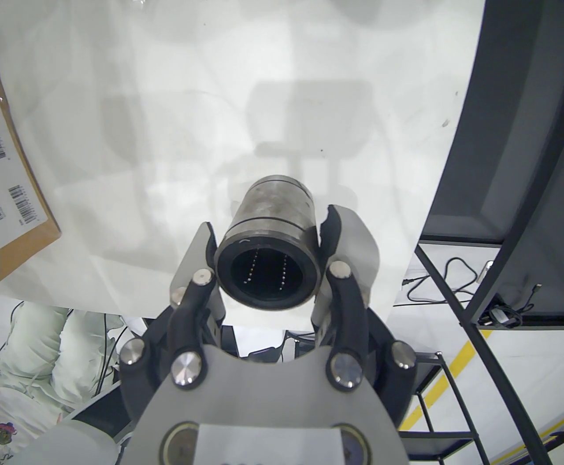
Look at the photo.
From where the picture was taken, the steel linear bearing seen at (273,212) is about 9.3 centimetres away.
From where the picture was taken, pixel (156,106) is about 12.7 centimetres away.
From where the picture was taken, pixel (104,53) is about 11.5 centimetres away.
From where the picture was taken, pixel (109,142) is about 14.5 centimetres away.
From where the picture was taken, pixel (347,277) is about 8.2 centimetres away.
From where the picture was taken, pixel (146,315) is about 25.9 centimetres away.
